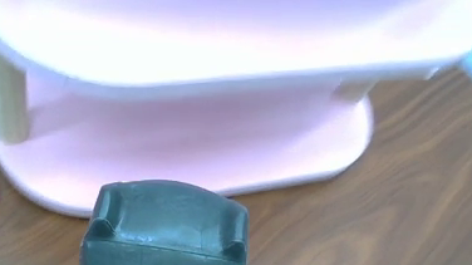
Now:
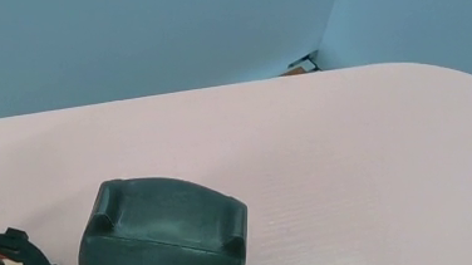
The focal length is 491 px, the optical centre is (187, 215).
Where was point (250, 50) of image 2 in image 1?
out of view
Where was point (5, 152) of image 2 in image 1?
out of view
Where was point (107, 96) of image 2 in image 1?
out of view
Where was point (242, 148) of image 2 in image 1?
out of view
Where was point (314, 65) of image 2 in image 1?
out of view
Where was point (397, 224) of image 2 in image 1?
out of view
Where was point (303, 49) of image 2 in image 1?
out of view
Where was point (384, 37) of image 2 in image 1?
out of view
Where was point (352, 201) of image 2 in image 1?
out of view
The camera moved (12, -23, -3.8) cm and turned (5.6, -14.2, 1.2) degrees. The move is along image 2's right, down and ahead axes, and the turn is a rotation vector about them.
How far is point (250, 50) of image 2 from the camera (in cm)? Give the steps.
Same point in image 1: out of view, so can't triangulate
Depth: about 73.5 cm
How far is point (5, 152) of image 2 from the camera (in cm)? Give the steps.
Same point in image 1: out of view, so can't triangulate
Depth: about 24.6 cm
